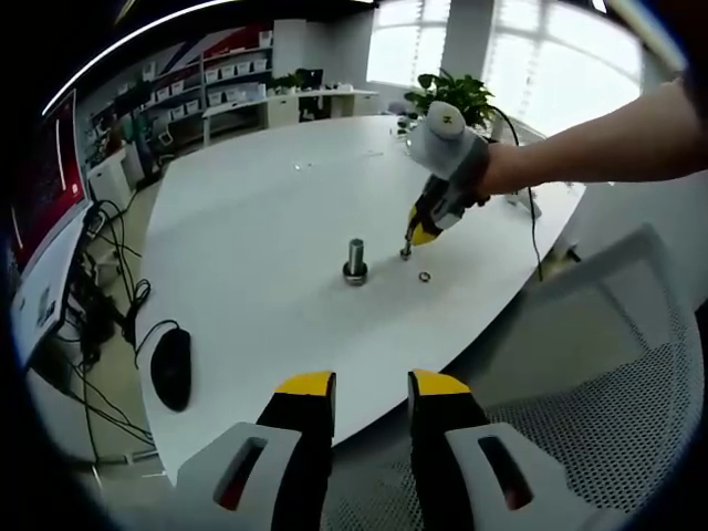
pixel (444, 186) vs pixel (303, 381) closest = pixel (303, 381)
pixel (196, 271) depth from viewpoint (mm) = 319
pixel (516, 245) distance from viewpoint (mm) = 443
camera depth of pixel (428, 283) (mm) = 348
